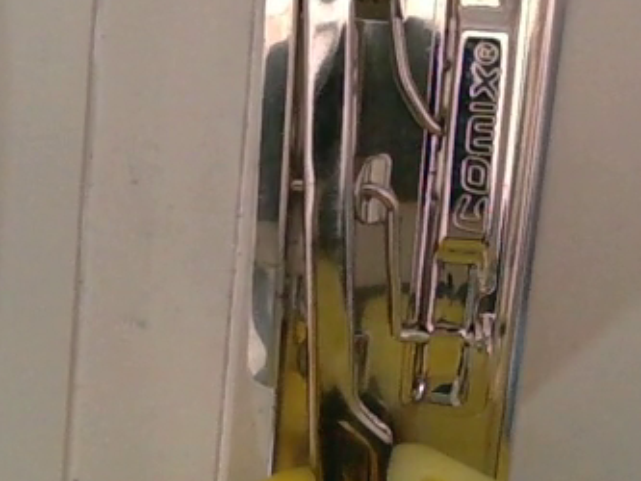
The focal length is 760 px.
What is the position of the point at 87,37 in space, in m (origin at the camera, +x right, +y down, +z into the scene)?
(-0.028, -0.025, 0.092)

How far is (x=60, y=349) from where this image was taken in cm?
9.6

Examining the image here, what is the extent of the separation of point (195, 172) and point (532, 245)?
1.61 inches

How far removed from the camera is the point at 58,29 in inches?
3.61

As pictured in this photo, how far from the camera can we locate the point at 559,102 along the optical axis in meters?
0.086

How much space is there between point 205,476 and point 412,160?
1.87 inches

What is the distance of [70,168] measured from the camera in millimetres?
94

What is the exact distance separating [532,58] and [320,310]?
3.8 centimetres

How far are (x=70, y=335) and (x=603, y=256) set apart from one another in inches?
2.61

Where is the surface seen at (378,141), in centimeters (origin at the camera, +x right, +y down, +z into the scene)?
(0.7, -1.1, 8.7)

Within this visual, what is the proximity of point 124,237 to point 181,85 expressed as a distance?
0.020 meters

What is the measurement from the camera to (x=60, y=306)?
0.096 metres

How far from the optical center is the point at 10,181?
3.71 inches

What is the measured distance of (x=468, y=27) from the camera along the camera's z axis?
0.084 meters

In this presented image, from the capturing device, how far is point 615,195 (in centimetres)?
8.9

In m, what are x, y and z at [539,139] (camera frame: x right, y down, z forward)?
(0.025, -0.012, 0.086)

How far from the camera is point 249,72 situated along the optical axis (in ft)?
0.293

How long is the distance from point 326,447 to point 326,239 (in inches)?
1.00
